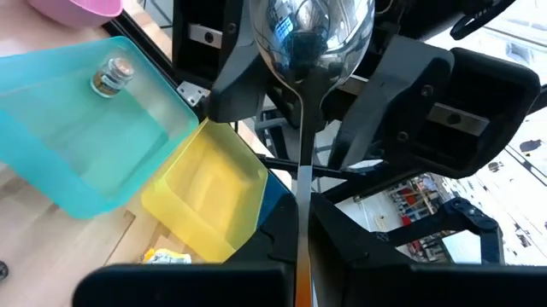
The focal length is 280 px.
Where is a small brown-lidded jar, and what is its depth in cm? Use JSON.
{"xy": [113, 76], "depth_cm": 40.9}
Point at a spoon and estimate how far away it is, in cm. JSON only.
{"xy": [312, 32], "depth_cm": 8.9}
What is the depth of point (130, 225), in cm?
37.0
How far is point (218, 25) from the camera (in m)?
0.17
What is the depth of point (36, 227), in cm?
28.5
